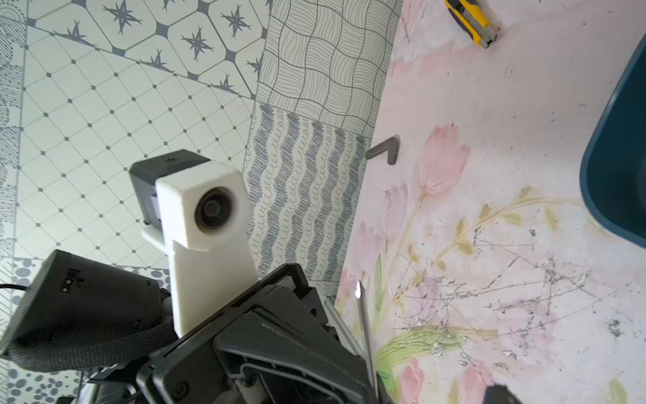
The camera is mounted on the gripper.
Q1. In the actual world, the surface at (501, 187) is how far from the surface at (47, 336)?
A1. 421mm

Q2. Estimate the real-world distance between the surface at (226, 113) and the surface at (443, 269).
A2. 494mm

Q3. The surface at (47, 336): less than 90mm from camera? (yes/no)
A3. No

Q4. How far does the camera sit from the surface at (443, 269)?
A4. 438mm

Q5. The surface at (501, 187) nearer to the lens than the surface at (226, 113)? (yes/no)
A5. Yes

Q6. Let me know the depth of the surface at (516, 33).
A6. 386mm

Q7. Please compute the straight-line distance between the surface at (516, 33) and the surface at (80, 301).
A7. 496mm

